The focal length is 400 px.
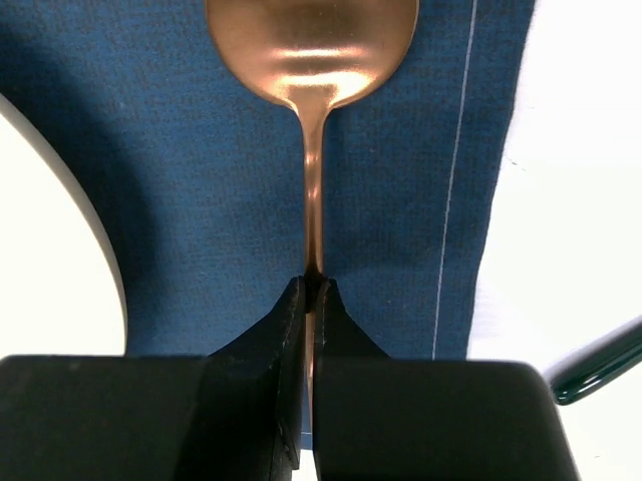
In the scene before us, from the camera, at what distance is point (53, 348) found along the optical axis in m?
0.167

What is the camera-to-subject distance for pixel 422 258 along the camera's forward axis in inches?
6.08

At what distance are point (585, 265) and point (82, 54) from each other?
0.196 m

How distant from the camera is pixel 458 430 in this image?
30 millimetres

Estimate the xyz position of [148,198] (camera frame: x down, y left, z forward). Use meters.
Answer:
(-0.014, 0.065, 0.141)

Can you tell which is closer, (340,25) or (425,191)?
(340,25)

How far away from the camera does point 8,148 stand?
111 millimetres

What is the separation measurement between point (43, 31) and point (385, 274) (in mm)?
137

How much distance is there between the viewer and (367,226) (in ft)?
0.484

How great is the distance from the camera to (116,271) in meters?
0.131

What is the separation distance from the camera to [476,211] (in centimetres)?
14.5

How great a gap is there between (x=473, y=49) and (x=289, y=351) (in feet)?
0.333

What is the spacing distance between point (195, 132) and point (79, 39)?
1.59 inches

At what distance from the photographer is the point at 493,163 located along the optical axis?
13.5 cm

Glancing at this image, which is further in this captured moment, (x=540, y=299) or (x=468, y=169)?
(x=540, y=299)

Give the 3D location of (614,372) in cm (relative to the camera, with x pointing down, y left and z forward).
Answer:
(6.4, -13.4, 18.4)

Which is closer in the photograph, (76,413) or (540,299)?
(76,413)
